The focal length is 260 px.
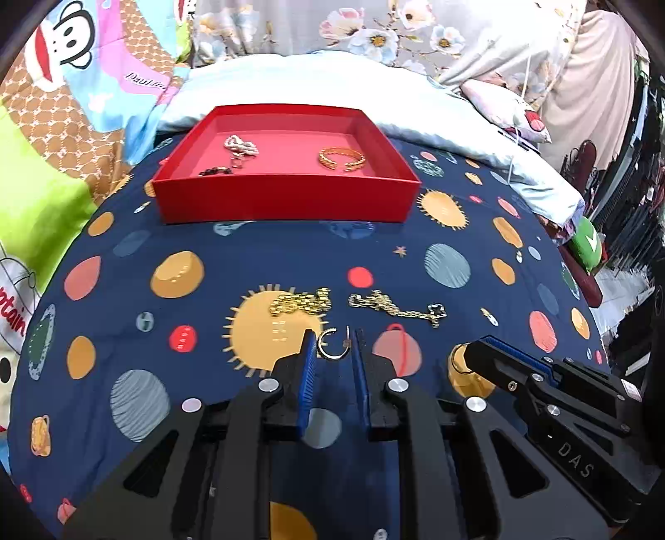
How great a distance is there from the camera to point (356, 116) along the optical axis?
36.2cm

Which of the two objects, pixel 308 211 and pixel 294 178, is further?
pixel 308 211

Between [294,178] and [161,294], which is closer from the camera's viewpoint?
[161,294]

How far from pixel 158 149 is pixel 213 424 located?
1.370ft

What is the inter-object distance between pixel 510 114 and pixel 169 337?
48.13 inches

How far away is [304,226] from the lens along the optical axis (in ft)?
0.729

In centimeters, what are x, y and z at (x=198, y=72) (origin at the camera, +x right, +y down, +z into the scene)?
(-43.7, -64.1, 55.6)

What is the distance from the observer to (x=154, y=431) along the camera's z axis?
50 mm

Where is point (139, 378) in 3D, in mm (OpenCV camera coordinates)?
(-124, 70, 119)

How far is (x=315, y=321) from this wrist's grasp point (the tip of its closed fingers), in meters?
0.042

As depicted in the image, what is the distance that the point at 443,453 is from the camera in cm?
4.8

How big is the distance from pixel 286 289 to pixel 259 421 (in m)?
0.126

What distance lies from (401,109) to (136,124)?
52.4 cm

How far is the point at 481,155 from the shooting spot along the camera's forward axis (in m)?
0.431

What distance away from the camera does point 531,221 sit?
1.101 ft

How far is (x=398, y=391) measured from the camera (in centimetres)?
7.3

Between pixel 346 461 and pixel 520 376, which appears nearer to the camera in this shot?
pixel 520 376

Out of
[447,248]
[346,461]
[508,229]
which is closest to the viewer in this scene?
[346,461]

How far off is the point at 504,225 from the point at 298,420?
35.6cm

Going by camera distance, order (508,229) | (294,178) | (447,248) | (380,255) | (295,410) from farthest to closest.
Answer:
(508,229), (447,248), (380,255), (294,178), (295,410)

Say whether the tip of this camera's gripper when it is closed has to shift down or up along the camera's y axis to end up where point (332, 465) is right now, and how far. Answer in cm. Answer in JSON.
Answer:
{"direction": "down", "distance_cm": 7.5}

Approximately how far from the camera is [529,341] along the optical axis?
18.1 cm

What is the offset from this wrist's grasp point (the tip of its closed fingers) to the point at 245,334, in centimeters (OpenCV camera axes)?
(-5.7, 0.7, 2.6)

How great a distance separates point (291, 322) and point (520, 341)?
20.0 cm

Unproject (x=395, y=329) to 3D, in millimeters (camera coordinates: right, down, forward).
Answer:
(45, 43, 176)

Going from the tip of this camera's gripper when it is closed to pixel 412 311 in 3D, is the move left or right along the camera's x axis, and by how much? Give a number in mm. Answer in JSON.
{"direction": "right", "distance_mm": 62}

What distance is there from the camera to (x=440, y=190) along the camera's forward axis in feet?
1.024
